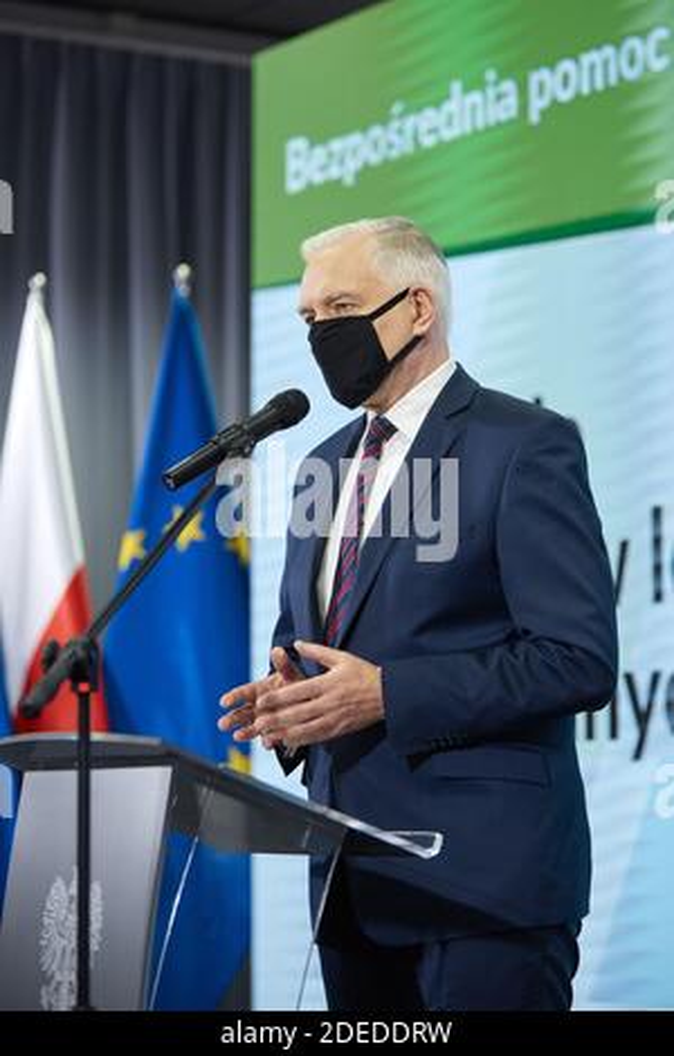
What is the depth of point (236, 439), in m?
4.477
